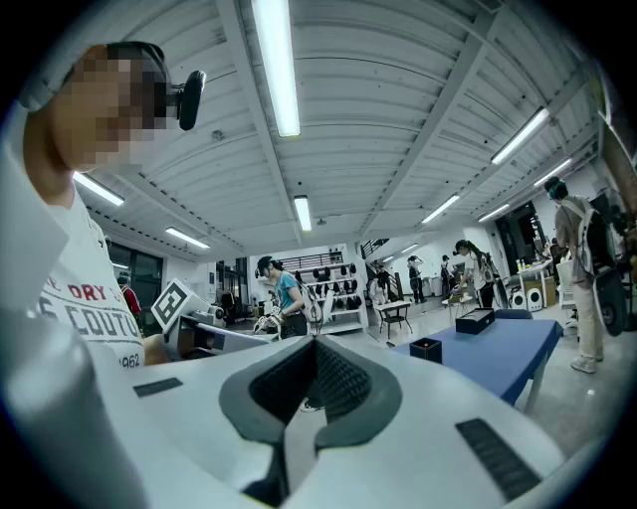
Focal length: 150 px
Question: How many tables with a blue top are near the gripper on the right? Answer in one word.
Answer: One

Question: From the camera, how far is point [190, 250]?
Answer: 3.30m.

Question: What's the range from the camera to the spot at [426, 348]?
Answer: 0.38m.

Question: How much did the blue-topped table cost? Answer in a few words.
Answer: The photo can't show that.

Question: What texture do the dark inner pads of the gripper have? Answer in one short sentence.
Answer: They have a fine grid-like, bumpy texture.

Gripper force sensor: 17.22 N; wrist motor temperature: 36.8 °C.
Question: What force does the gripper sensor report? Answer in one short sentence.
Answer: The gripper force sensor reports 17.22 N.

